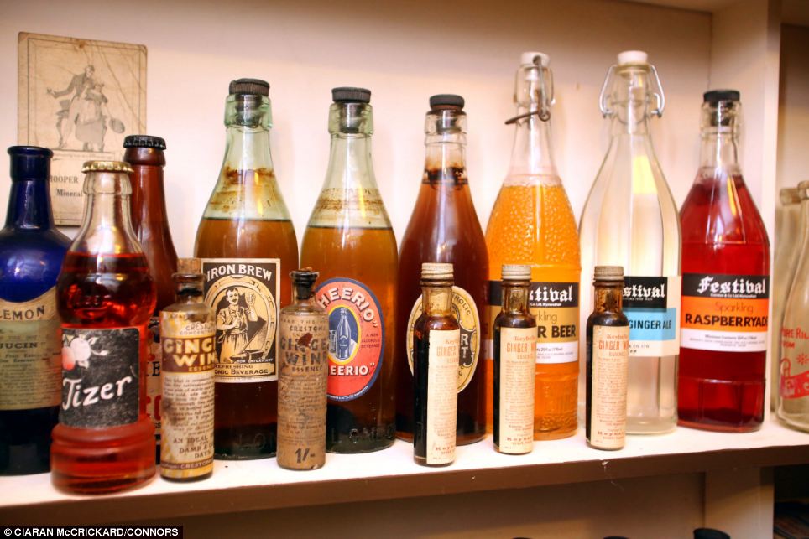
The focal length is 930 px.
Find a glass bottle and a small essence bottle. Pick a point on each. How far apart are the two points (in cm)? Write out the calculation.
Glass bottle: pixel (539, 246), depth ≈ 76.3 cm
Small essence bottle: pixel (607, 361), depth ≈ 70.3 cm
Difference across the image ≈ 9.8 cm
Depth difference = 76.3 - 70.3 = 6.0 cm
Distance = √(difference across the image² + depth difference²) = √(9.8² + 6.0²) = 11.5 cm
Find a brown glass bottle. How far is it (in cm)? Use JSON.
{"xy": [245, 277], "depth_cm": 67.6}
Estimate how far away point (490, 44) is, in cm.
85.1
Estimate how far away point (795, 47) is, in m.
0.939
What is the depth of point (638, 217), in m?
0.810
